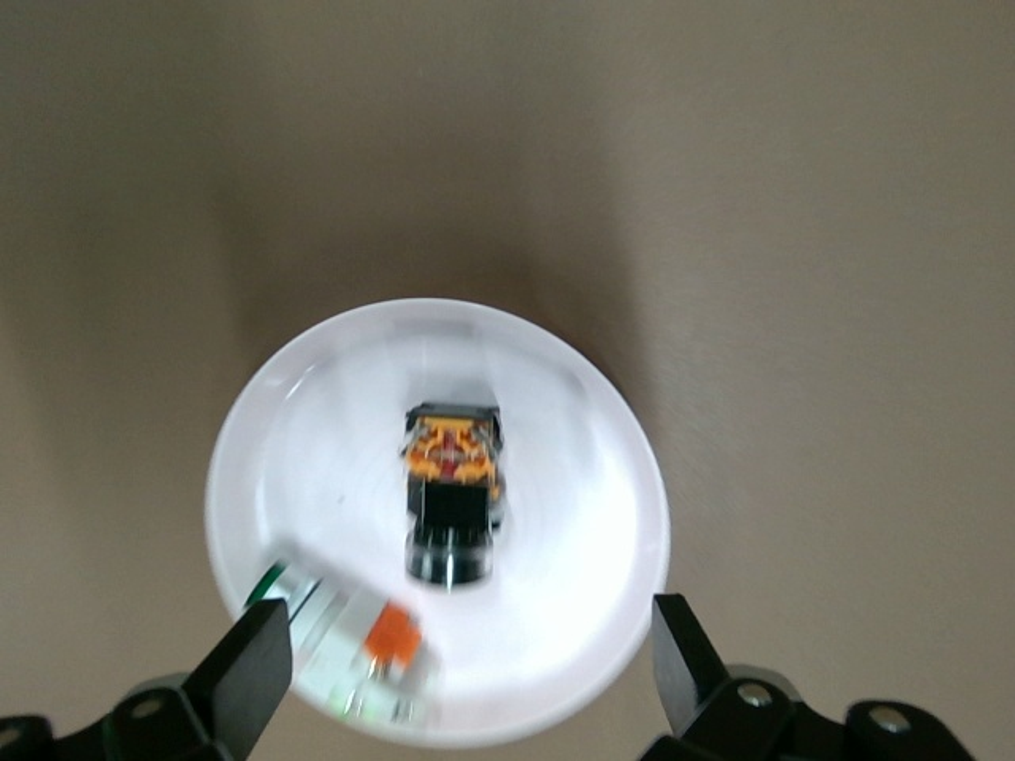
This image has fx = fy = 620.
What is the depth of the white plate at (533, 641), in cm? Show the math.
Real size ≈ 18.6 cm
Edges: (269, 361), (617, 674)
Size in pixels = √((617 - 269)² + (674 - 361)²) = 468 px
Depth = focal length × real size / size in pixels = 620 × 18.6 / 468 = 24.6 cm
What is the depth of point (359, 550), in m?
0.261
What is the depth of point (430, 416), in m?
0.225
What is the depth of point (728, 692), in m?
0.105
